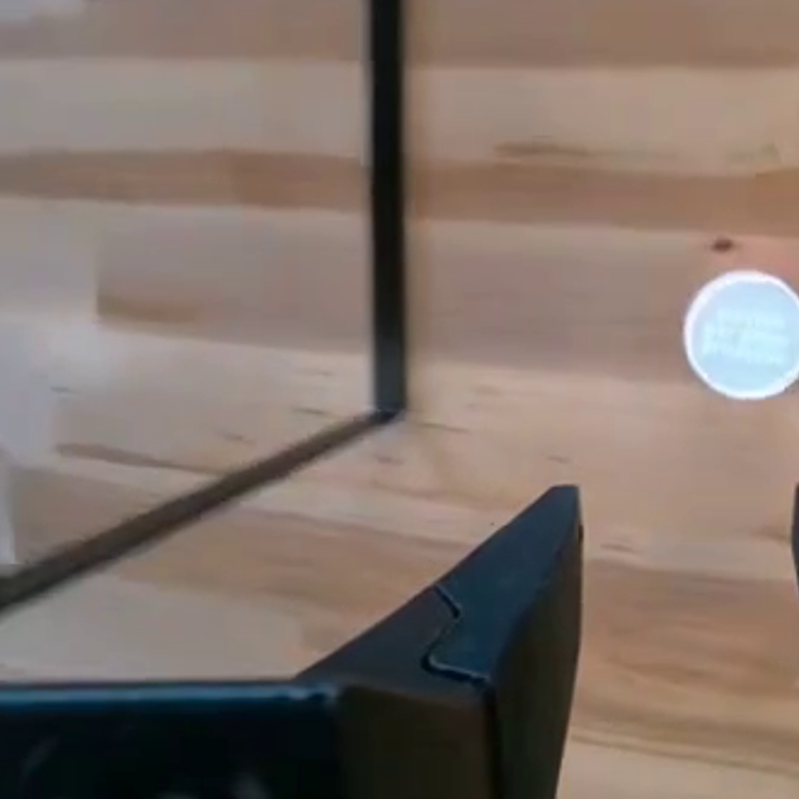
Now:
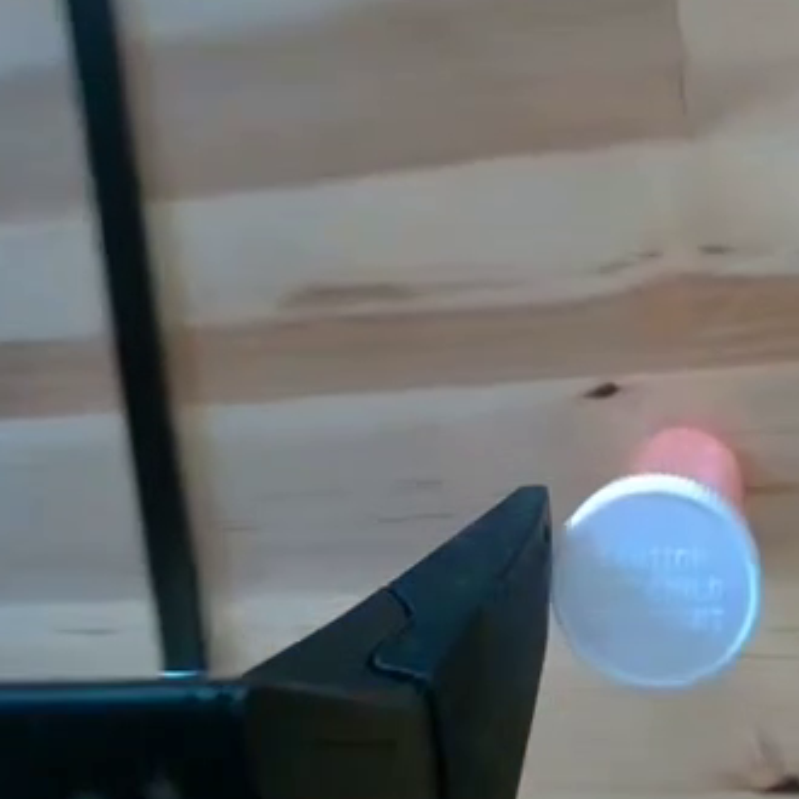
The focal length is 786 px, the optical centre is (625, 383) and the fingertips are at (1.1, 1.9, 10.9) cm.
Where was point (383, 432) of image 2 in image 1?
[558, 255]
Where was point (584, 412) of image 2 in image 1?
[706, 259]
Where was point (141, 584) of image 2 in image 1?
[364, 343]
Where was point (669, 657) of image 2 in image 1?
[746, 380]
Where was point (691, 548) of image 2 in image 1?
[773, 315]
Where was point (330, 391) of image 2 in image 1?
[523, 220]
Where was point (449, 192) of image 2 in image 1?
[633, 85]
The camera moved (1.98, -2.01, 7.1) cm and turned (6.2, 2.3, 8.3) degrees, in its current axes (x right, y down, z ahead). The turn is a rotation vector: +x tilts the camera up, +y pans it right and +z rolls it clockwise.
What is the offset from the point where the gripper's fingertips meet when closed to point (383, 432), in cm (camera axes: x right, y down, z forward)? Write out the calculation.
Same point in image 1: (558, 255)
Lens distortion: small
With the camera's turn undone = (558, 255) rotated by (-6.2, -2.3, -8.3) degrees = (516, 354)
Parallax in x = 516 − 383 = 133 px
Pixels from centre = 516 − 625 = -109 px
Depth = (focal length × move right − pixels from centre × move ahead) ÷ parallax = (786 × 1.98 − (-109) × 7.1) ÷ 133 = (1556.28 − (-773.9)) ÷ 133 = 2330.18 ÷ 133 = 17.5 cm
Right of the camera = (x − centre x) × depth ÷ focal length = (383 − 625) × 17.5 ÷ 786 = -5.4 cm
Down from the camera = (y − centre y) × depth ÷ focal length = (432 − 383) × 17.5 ÷ 786 = 1.1 cm
Offset = (right, down, depth) − fingertips = (-5.4, 1.1, 17.5) − (1.1, 1.9, 10.9) = (-6.5, -0.8, 6.6) cm
If I closed now, would that point be between the fingertips? no
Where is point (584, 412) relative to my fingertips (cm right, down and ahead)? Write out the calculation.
Same point in image 1: (706, 259)
Lens distortion: small
With the camera's turn undone = (706, 259) rotated by (-6.2, -2.3, -8.3) degrees = (661, 337)
Parallax in x = 661 − 584 = 77 px
Pixels from centre = 661 − 625 = 36 px
Depth = (focal length × move right − pixels from centre × move ahead) ÷ parallax = (786 × 1.98 − 36 × 7.1) ÷ 77 = (1556.28 − 255.6) ÷ 77 = 1300.68 ÷ 77 = 16.9 cm
Right of the camera = (x − centre x) × depth ÷ focal length = (584 − 625) × 16.9 ÷ 786 = -0.9 cm
Down from the camera = (y − centre y) × depth ÷ focal length = (412 − 383) × 16.9 ÷ 786 = 0.6 cm
Offset = (right, down, depth) − fingertips = (-0.9, 0.6, 16.9) − (1.1, 1.9, 10.9) = (-2.0, -1.3, 6.0) cm
If I closed now, would that point be between the fingertips? no
